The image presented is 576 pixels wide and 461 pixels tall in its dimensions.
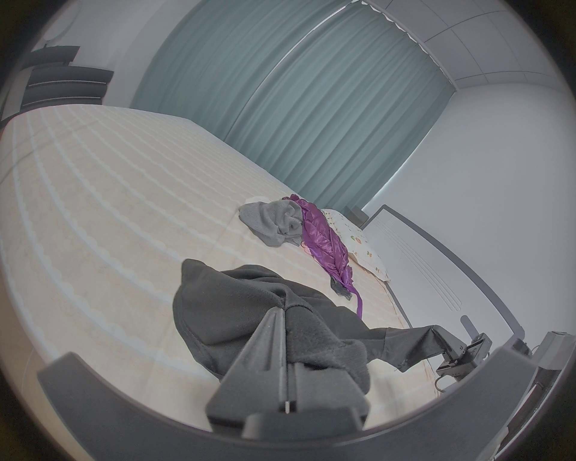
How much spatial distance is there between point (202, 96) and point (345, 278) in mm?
2054

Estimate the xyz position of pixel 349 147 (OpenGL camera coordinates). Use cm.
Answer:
(64.2, 86.1, -143.5)

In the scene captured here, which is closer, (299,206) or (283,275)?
(283,275)

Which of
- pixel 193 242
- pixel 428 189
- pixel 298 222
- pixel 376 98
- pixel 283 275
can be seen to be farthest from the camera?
pixel 376 98

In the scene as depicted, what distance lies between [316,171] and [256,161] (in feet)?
2.130

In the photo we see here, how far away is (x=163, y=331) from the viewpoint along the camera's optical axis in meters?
0.140

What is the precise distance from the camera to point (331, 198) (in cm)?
170.9

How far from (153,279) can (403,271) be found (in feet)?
3.828

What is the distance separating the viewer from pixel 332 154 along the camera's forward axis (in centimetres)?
147.7

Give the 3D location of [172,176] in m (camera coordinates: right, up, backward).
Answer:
(-0.334, 0.156, -0.373)

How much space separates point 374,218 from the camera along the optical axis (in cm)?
138.5

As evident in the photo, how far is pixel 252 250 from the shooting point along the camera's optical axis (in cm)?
38.0

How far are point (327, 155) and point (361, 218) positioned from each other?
0.744 metres

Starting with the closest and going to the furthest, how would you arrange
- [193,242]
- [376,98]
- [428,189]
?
[193,242] < [428,189] < [376,98]

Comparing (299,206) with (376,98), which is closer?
(299,206)

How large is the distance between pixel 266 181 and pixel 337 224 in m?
0.580

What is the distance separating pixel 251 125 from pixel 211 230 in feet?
4.900

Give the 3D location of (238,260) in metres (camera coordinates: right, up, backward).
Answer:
(-0.105, -0.064, -0.325)

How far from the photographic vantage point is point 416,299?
0.667 meters

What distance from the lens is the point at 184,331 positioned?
0.143 m

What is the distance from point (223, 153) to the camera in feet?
2.936

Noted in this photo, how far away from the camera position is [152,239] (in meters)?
0.218

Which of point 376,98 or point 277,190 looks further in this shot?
point 376,98
